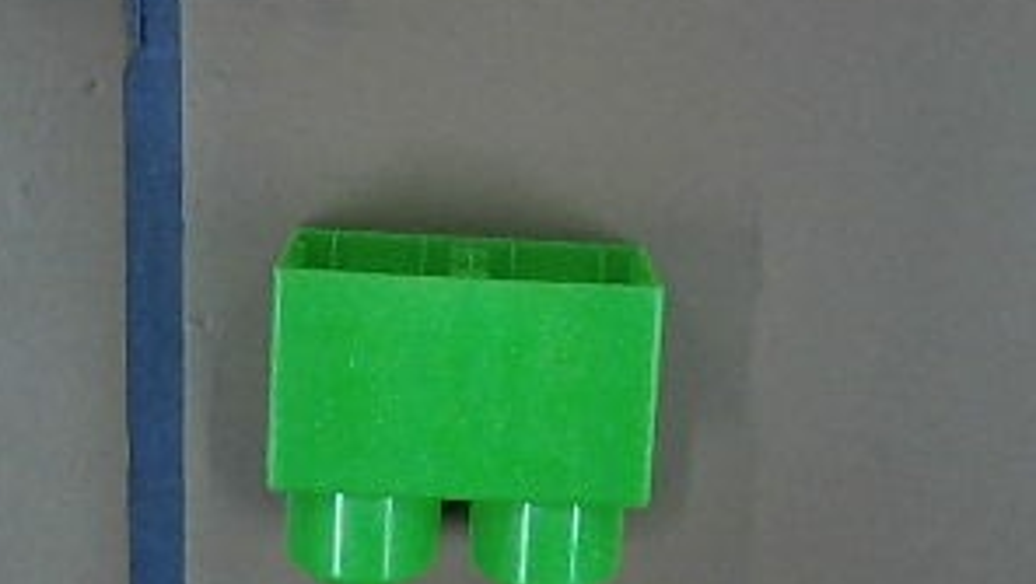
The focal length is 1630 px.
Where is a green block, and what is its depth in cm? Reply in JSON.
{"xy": [449, 365], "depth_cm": 26.0}
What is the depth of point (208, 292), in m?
0.291
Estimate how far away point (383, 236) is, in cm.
28.6
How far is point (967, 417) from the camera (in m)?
0.298
